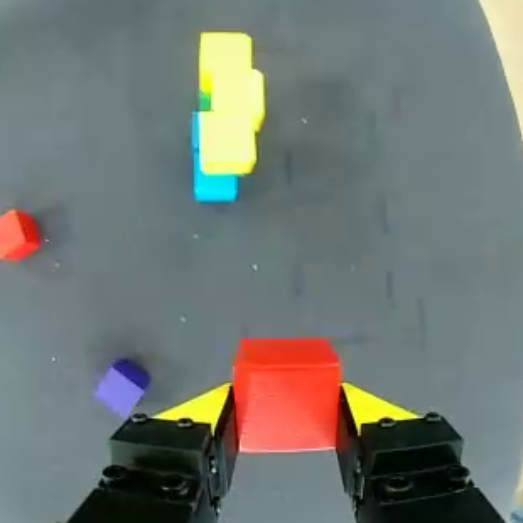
1. Quick one: is the yellow cube at (x=226, y=135) under 5.9 cm wide? Answer in JSON.
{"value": true}
2. Tell me the distance from the viewpoint to the small purple cube at (x=125, y=382). Measure in centimetres. Answer in JSON.
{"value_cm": 22.7}
3. Depth estimate for the yellow cube at (x=226, y=135), please. Measure in centimetres. Answer in JSON.
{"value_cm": 19.6}
